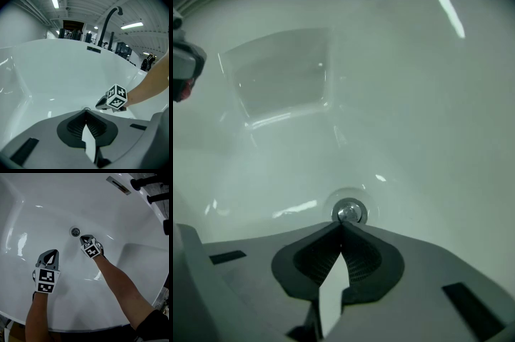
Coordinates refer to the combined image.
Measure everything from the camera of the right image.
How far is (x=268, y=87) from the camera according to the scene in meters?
0.374

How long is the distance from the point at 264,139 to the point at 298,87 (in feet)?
0.983

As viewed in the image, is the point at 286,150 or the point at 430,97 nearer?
the point at 430,97

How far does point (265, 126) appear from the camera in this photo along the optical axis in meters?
0.433

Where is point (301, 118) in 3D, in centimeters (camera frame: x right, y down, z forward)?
(-20.1, -25.0, 46.9)

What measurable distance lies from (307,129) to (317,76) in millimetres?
289

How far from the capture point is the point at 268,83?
1.195 ft

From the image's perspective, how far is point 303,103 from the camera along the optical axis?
1.549 ft

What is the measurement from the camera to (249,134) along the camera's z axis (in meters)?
0.408

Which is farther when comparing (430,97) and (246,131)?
(246,131)

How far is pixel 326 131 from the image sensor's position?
45.1cm

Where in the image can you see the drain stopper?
(349,213)

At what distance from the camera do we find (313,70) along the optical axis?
0.407 meters

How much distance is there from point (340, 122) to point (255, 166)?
417 mm

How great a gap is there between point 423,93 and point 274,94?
0.591m

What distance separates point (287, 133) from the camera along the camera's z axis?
43.7cm

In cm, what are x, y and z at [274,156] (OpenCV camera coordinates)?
(-29.1, -6.2, 40.1)
